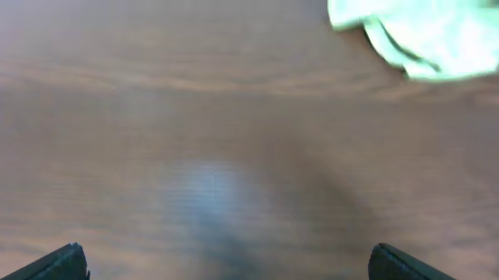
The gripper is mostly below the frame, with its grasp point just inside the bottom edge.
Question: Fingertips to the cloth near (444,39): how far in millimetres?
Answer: 406 mm

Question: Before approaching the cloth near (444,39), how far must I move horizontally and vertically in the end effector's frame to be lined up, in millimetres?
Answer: right 261 mm, then up 60 mm

